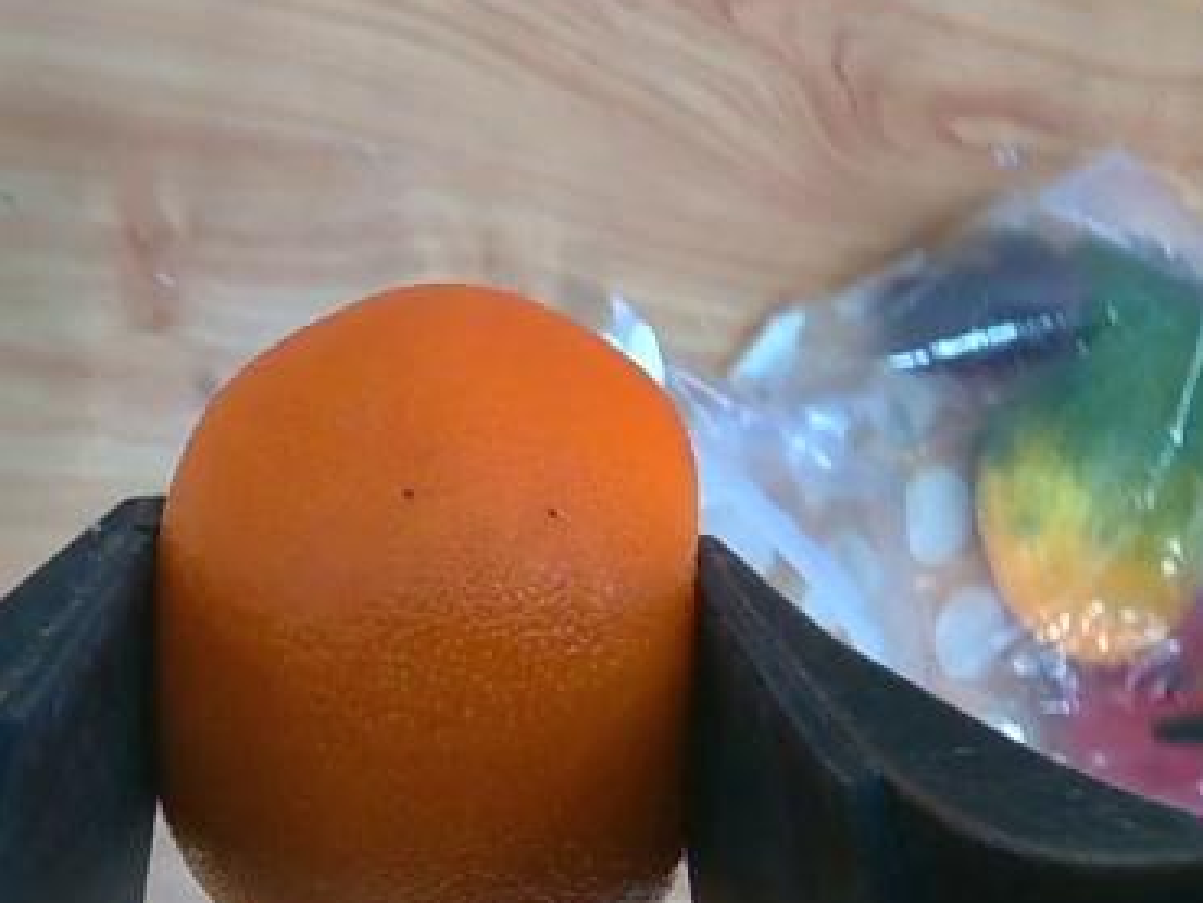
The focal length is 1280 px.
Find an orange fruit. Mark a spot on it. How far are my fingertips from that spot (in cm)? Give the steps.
Where the fingertips would meet: at (427, 548), depth ≈ 14.9 cm
Orange fruit: at (425, 630), depth ≈ 11.1 cm
Forward = object depth − fingertip depth = 11.1 − 14.9 = -3.8 cm
Right of the fingertips ≈ 0.0 cm
Down from the fingertips ≈ 0.3 cm
Distance = √(forward² + right² + down²) = √((-3.8)² + 0.0² + 0.3²) = 3.8 cm
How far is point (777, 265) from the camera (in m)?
0.359
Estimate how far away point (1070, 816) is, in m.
0.069
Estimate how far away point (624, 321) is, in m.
0.340
